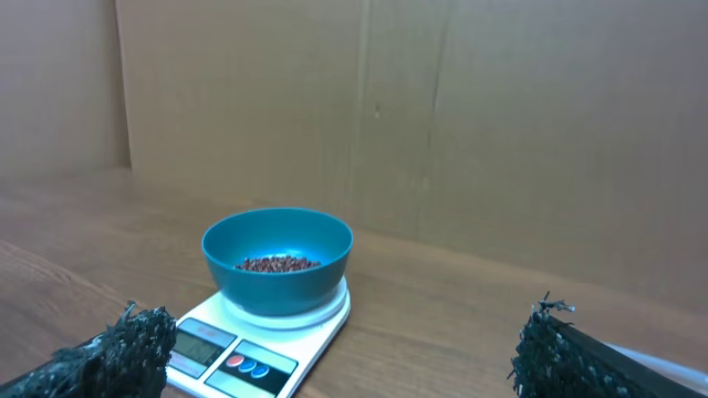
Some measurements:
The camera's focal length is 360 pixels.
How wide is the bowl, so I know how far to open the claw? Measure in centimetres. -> 13.9
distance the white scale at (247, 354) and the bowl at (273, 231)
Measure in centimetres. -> 17.2
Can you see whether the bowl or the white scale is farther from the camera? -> bowl
